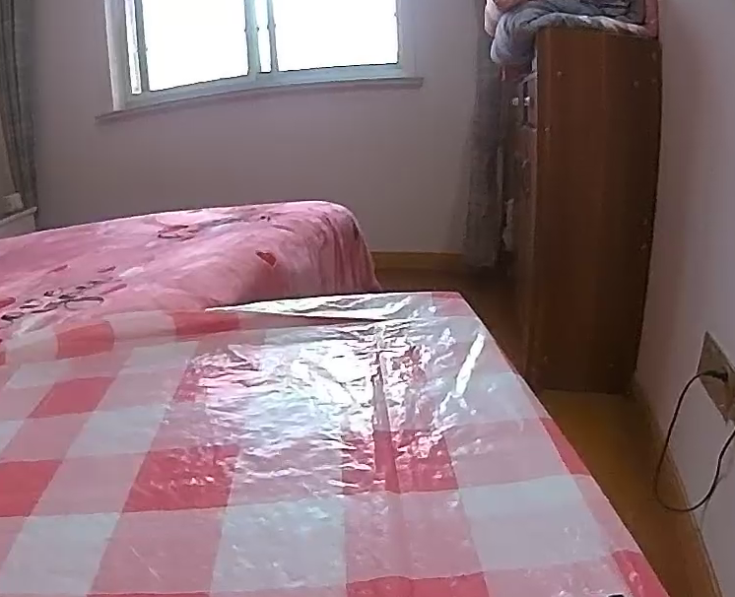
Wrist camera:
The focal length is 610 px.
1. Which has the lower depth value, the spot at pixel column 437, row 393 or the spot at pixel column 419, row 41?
The spot at pixel column 437, row 393.
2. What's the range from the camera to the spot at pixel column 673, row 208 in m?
Estimated at 1.25 m.
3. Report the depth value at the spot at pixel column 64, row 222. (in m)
That's 2.89 m.
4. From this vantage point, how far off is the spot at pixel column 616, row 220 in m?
Its depth is about 1.42 m.
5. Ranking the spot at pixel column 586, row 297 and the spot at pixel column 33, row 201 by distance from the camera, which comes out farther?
It would be the spot at pixel column 33, row 201.
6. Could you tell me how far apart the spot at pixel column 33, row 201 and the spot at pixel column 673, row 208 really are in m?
2.89 m
